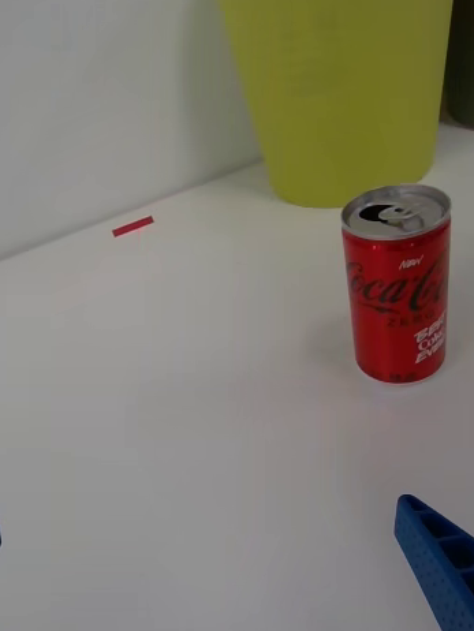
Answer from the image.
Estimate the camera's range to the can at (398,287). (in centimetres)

Around 27.4 centimeters

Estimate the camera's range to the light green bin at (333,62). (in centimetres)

Around 42.4 centimeters

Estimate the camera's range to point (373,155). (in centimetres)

Around 47.5 centimeters

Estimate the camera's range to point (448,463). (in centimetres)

Around 26.4 centimeters

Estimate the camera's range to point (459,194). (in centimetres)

Around 47.6 centimeters

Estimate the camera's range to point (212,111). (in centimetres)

Around 58.8 centimeters

